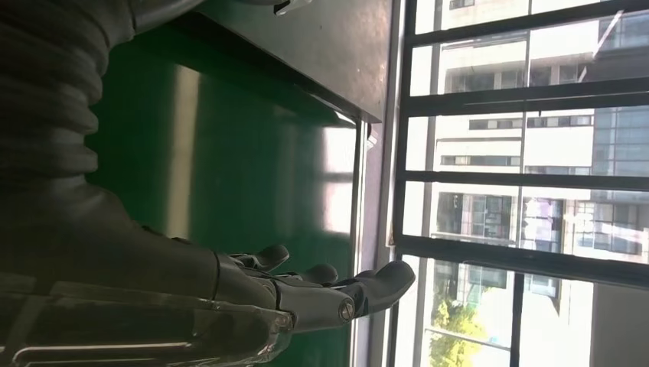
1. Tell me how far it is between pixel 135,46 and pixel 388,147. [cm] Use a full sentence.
A straight line from pixel 135,46 to pixel 388,147 would be 232.2 centimeters long.
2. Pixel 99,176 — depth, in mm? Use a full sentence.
Pixel 99,176 sits 265 millimeters from the camera.
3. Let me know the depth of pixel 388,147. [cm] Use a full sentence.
Pixel 388,147 lies at roughly 250.4 centimeters from the camera.
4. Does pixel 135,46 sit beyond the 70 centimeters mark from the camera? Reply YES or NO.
NO
